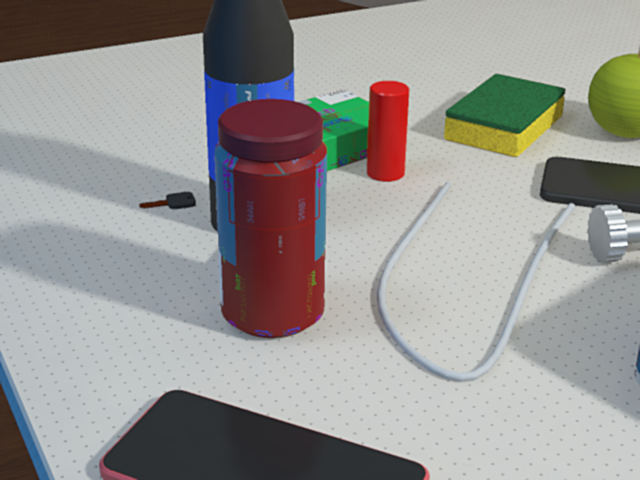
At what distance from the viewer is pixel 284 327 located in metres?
0.640

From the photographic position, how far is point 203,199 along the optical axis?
80.5 cm

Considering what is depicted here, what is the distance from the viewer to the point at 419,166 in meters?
0.858

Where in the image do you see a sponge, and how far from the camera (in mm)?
[504,114], 883 mm

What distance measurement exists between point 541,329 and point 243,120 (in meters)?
0.222

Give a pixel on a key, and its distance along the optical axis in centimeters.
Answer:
[173, 201], 79.5 centimeters

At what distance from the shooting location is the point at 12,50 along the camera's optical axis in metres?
3.251

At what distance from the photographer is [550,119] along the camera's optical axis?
91.9 centimetres

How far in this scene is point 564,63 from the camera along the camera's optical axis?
3.494 ft

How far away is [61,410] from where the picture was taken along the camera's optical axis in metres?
0.588

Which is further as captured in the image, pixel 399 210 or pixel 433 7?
pixel 433 7

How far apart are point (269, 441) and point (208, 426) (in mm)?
34

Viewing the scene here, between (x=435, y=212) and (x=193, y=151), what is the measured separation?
212 mm

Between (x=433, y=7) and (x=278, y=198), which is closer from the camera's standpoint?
(x=278, y=198)

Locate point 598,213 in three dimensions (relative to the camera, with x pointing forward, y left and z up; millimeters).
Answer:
(724, -186, 18)

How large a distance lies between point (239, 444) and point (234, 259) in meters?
0.118

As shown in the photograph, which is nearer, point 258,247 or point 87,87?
point 258,247

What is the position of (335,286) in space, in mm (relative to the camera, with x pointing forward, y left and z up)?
(701, -10, -30)

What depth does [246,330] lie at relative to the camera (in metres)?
0.644
